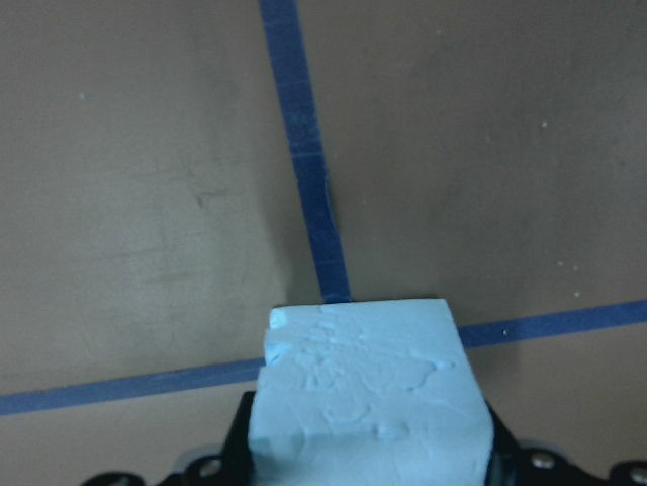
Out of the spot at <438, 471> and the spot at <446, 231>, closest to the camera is the spot at <438, 471>.
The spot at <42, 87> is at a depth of 136 millimeters.
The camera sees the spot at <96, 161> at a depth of 145 millimeters.
